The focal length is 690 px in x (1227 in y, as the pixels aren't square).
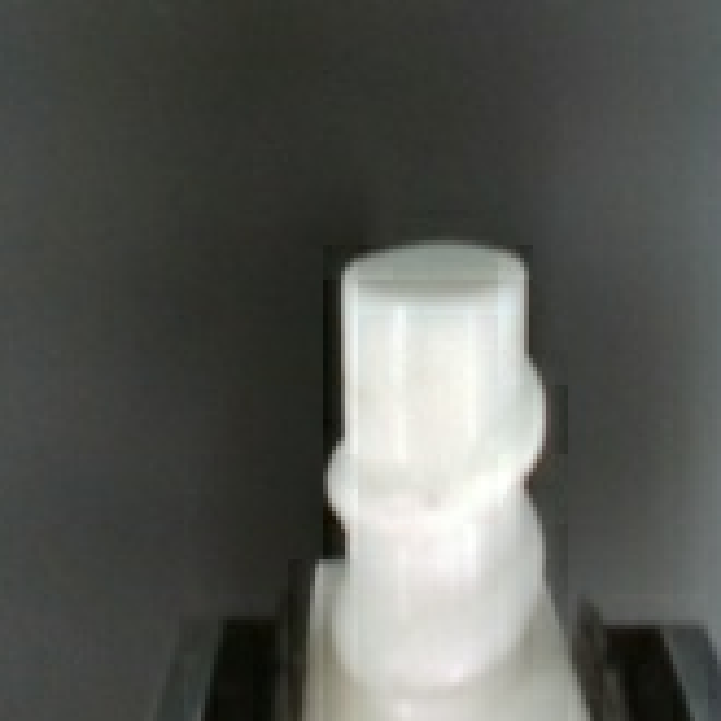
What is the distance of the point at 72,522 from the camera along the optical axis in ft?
0.363

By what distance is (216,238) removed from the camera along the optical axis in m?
0.105

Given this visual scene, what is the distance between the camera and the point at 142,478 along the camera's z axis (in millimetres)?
110

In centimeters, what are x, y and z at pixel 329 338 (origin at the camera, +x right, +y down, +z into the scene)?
(-0.5, -0.2, 10.6)

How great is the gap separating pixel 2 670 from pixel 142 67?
2.28 inches

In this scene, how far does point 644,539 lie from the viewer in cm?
10.7

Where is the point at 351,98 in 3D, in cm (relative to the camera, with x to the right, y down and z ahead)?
(-0.1, -2.2, 10.2)

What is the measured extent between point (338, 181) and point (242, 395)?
2.4 centimetres

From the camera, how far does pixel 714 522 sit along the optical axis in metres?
0.107

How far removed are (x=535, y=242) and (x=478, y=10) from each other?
21 millimetres

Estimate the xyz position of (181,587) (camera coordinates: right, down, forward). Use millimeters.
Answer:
(-28, 20, 112)

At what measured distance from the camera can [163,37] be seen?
0.102m

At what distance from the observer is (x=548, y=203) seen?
0.101m

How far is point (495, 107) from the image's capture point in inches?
3.96

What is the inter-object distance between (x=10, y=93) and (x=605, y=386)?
91 mm

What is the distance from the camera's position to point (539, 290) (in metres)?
0.103

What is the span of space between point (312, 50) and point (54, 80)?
3.8 centimetres
